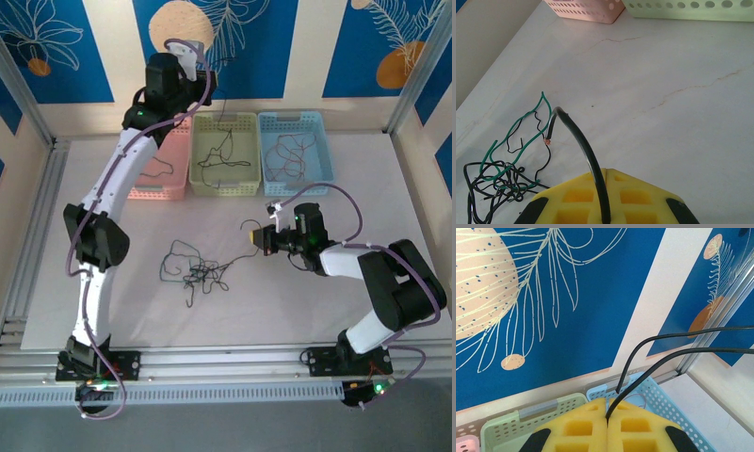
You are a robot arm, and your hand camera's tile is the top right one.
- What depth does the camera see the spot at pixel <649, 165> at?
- 156 mm
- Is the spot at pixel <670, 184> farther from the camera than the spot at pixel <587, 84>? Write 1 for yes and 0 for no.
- 0
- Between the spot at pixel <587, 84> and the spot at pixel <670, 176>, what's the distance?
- 161 mm
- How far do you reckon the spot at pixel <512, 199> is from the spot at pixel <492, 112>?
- 229 mm
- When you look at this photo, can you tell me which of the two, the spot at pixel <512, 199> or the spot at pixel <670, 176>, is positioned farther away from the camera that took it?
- the spot at pixel <512, 199>
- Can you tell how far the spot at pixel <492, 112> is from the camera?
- 386 mm
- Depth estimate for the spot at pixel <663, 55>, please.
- 203 mm
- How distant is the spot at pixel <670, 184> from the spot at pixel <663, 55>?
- 135 mm
